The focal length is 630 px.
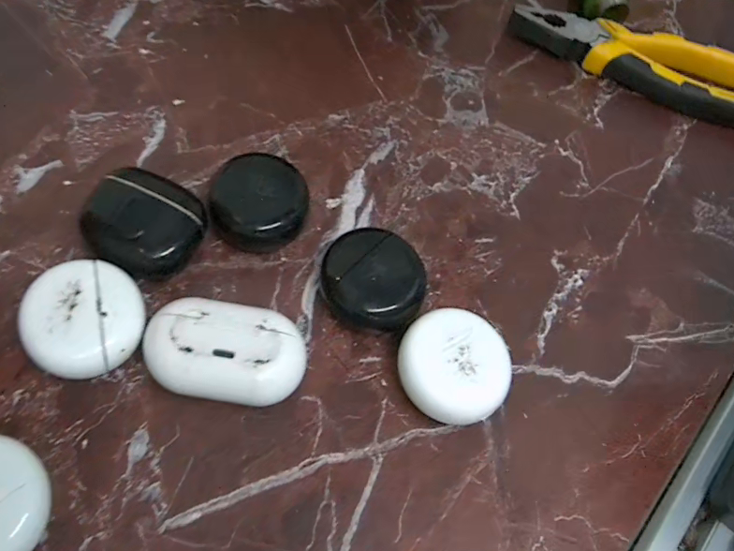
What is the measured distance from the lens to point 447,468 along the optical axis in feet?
0.888

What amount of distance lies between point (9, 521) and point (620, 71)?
0.400 metres

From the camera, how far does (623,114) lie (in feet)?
1.347

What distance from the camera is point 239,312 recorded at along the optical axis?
263mm

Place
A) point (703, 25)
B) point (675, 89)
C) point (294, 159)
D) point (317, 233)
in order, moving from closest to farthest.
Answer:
point (317, 233) → point (294, 159) → point (675, 89) → point (703, 25)

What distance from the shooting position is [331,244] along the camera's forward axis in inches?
11.79

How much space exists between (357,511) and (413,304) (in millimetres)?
89

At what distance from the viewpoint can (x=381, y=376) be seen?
28.6 centimetres

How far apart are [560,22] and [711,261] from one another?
0.166 meters

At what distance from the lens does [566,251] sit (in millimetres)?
346

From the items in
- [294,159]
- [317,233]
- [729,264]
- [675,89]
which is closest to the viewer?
[317,233]

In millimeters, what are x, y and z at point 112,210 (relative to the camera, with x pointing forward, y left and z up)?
(274, 114, 26)

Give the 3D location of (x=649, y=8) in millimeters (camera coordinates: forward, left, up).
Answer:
(472, -191, 169)

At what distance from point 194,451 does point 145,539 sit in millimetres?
37

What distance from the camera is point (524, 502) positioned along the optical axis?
270mm

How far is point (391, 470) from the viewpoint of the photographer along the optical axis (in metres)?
0.264

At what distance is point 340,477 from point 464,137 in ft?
0.660

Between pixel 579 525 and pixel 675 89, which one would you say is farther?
pixel 675 89

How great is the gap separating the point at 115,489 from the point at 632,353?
247 millimetres

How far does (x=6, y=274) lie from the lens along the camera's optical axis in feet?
0.889

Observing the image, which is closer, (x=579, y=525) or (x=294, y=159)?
(x=579, y=525)

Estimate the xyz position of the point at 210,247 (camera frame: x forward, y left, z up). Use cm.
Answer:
(30.1, 7.7, 1.2)
